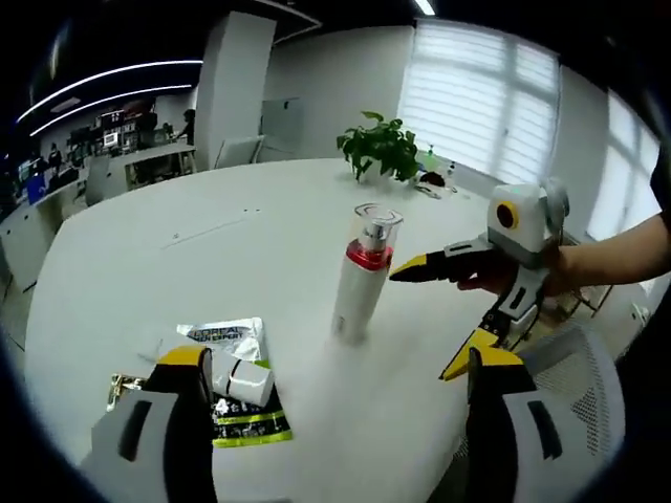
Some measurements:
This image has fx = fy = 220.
The distance from the surface at (431, 333) to the surface at (240, 352) is 0.260 m.
The estimated depth of the surface at (304, 305) from the camera is 0.309 m.
Relative to the camera, the surface at (240, 352) sits at a depth of 0.218 m.
The real-world distance between the surface at (246, 114) and the surface at (278, 246) is approximately 2.849 m.
